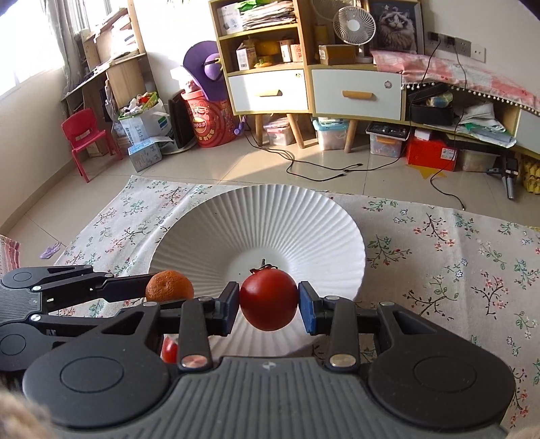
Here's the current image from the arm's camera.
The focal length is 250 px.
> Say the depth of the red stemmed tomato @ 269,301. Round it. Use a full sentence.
Measured from the camera, the red stemmed tomato @ 269,301 is 5 inches away.
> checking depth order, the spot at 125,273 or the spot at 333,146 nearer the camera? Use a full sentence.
Measured from the camera, the closer of the spot at 125,273 and the spot at 333,146 is the spot at 125,273.
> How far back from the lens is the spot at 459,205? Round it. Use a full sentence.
The image puts the spot at 459,205 at a depth of 28 inches.
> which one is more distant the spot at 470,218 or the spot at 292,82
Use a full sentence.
Of the spot at 470,218 and the spot at 292,82, the one farther from the camera is the spot at 292,82.
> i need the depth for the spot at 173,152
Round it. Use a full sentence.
In this image, the depth of the spot at 173,152 is roughly 53 inches.
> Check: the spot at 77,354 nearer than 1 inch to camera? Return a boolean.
false
